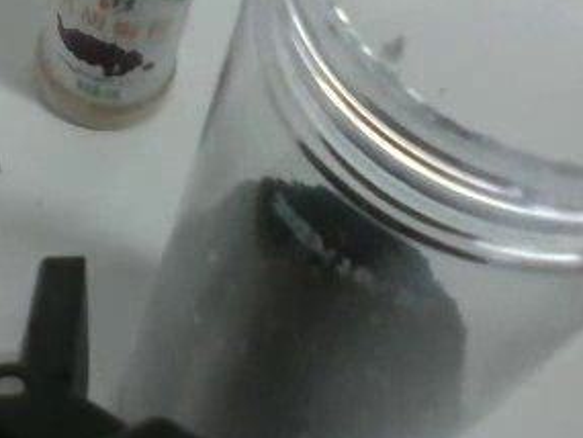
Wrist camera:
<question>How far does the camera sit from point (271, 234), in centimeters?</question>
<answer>I'd estimate 17.1cm.</answer>
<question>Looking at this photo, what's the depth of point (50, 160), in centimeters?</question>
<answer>Depth: 32.0cm.</answer>
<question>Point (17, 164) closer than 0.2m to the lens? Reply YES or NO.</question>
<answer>NO</answer>
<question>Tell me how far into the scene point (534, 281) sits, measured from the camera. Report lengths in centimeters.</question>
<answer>16.0cm or so.</answer>
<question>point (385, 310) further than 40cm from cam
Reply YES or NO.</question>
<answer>NO</answer>
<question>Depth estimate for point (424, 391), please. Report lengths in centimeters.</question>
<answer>I'd estimate 19.4cm.</answer>
